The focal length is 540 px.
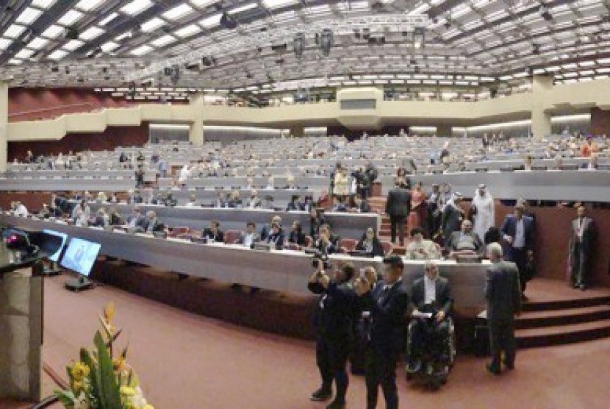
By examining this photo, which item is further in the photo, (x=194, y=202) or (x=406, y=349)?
(x=194, y=202)

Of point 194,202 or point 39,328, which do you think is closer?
point 39,328

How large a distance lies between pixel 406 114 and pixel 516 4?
46.7 feet

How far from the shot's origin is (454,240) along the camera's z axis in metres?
7.69

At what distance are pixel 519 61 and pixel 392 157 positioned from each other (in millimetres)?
14969

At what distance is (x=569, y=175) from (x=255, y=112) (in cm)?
3051

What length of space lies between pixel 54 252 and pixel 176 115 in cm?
3407

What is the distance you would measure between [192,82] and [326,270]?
102ft

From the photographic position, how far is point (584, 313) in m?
7.22

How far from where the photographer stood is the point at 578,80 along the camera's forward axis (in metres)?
33.4

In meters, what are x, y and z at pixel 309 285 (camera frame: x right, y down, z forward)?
(0.04, 0.73, 4.90)

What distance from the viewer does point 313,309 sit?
22.4ft

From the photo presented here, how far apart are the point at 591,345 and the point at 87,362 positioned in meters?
6.46

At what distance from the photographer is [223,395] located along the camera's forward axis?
5082mm

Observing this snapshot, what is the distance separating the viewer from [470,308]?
627 cm

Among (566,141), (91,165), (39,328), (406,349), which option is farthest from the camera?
(91,165)

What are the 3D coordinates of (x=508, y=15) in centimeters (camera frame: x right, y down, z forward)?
(836, -773, 2228)

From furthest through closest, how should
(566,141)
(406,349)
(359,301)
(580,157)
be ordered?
(566,141)
(580,157)
(406,349)
(359,301)

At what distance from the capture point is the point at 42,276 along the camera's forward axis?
3.24 m

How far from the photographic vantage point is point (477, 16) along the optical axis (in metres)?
22.7

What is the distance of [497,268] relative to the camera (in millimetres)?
5664

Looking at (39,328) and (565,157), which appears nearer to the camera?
(39,328)

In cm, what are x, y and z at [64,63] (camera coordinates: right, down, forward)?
(-1172, -685, 2645)
